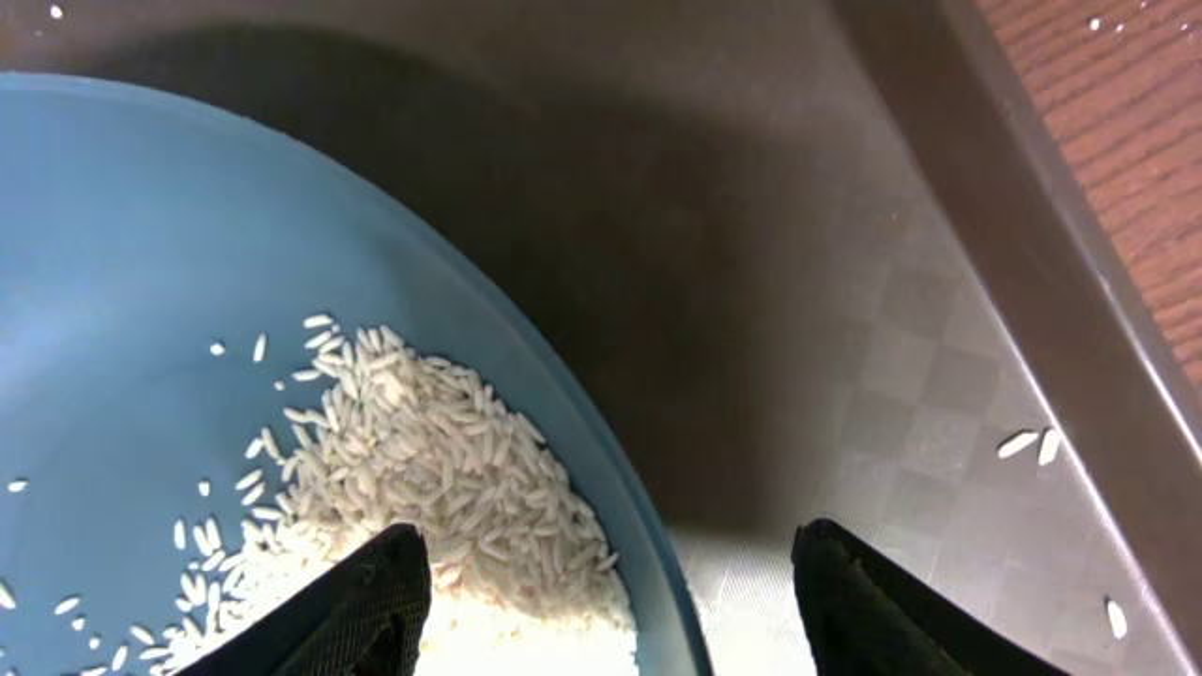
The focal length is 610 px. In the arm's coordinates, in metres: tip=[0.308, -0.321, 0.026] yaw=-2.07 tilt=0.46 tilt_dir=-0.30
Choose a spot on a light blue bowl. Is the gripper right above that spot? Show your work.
Light blue bowl: pixel (190, 233)
Where the gripper would land: (608, 524)
Gap right in the image ≈ -0.083 m
Gap up in the image ≈ 0.054 m
Image right, in the arm's axes = (cos(yaw), sin(yaw)) = (cos(-2.07), sin(-2.07)) = (-0.479, -0.878)
Image up, in the arm's axes = (-sin(yaw), cos(yaw)) = (0.878, -0.479)
Move = gap right × image right + gap up × image up = -0.083 × (-0.479, -0.878) + 0.054 × (0.878, -0.479) = (0.087, 0.047) m
New position = tip + move = (0.308, -0.321) + (0.087, 0.047) = (0.395, -0.274) m
Distance to move = √(0.087² + 0.047²) = 0.099 m
Lined up (within 0.02 m)? 0.099 ≥ 0.02, so no
